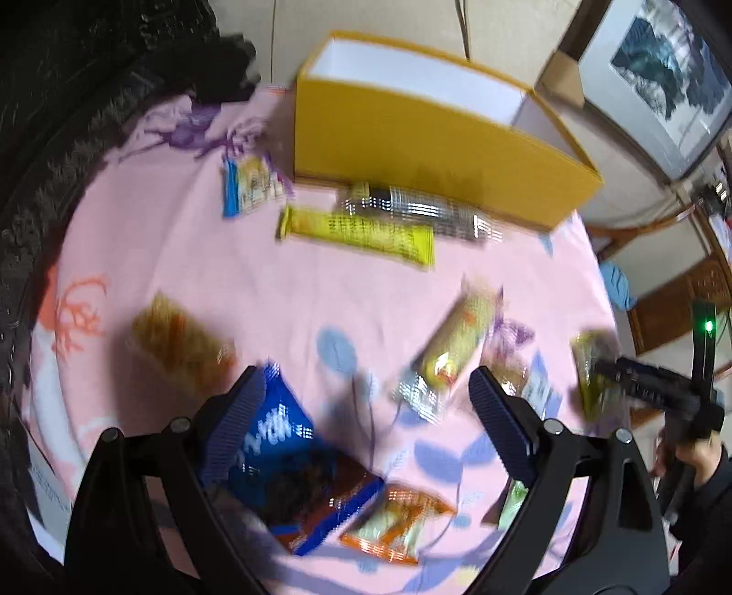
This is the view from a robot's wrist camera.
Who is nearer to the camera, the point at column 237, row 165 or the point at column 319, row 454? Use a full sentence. When the point at column 237, row 165 and the point at column 319, row 454 are compared by distance to the camera, the closer is the point at column 319, row 454.
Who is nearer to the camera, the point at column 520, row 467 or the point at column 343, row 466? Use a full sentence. When the point at column 520, row 467 and the point at column 343, row 466 are compared by distance to the camera, the closer is the point at column 520, row 467.
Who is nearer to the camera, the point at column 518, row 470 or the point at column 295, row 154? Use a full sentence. When the point at column 518, row 470 and the point at column 295, row 154 are compared by distance to the camera, the closer is the point at column 518, row 470.
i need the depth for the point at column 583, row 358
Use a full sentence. The distance from the camera to the point at column 583, row 358 comes out to 24 centimetres.
